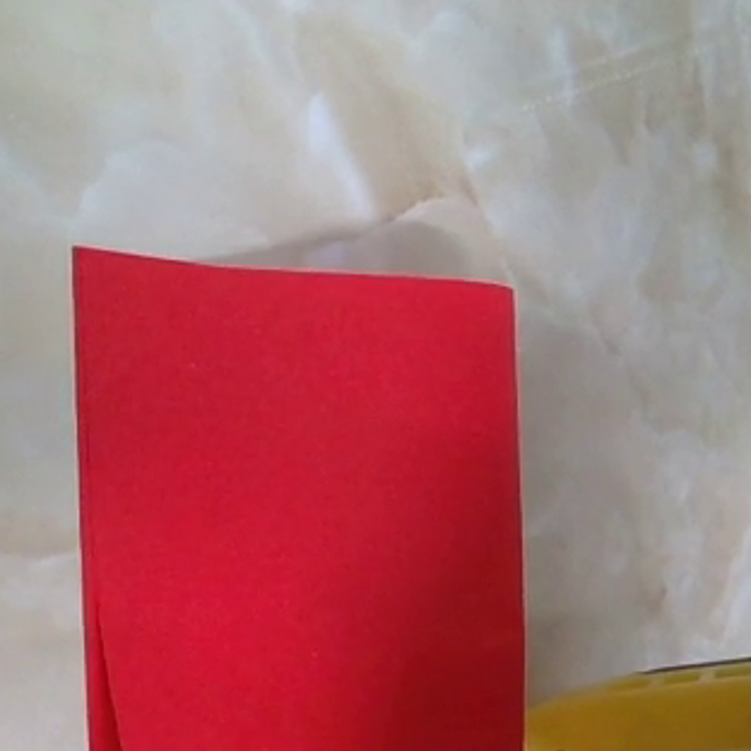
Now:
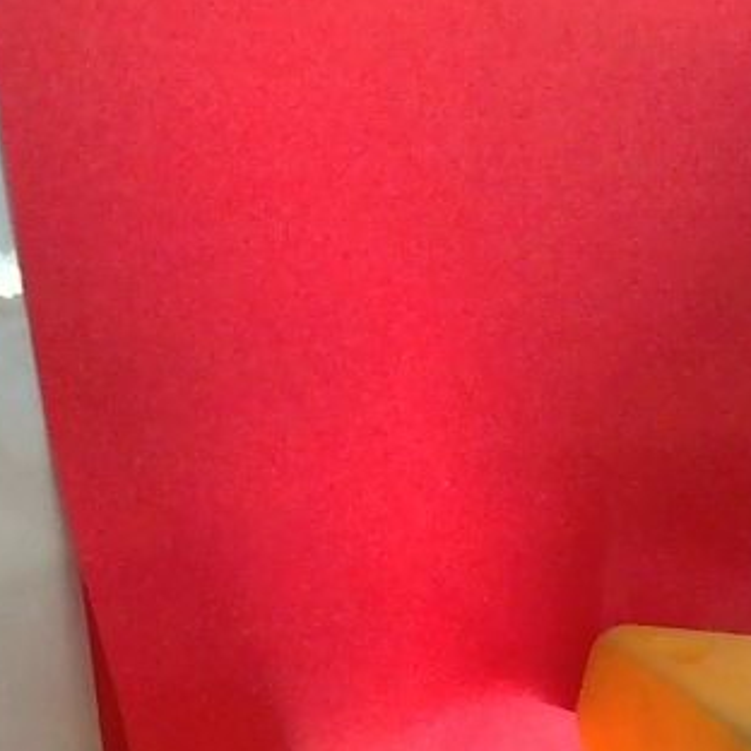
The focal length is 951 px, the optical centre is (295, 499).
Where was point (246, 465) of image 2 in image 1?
[183, 644]
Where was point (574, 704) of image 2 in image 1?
out of view
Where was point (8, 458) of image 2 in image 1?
[57, 630]
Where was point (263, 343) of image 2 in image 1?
[194, 572]
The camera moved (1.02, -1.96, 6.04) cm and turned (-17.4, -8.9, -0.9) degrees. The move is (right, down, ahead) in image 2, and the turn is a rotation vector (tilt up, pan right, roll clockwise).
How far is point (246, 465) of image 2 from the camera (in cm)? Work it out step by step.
In image 1: (183, 644)
Lens distortion: small
Without the rotation = (183, 644) rotated by (17.4, 8.9, 0.9) degrees = (332, 352)
Shift in y = 352 - 465 = -113 px
Pixels from centre = 352 - 499 = -147 px
Depth = (focal length × move down - pixels from centre × move ahead) / shift = (951 × (-1.96) - (-147) × 6.04) / (-113) = (-1863.96 - (-887.88)) / (-113) = -976.08 / (-113) = 8.6 cm
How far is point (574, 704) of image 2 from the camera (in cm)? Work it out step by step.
In image 1: out of view, so can't triangulate
Depth by eye ≈ 12.3 cm
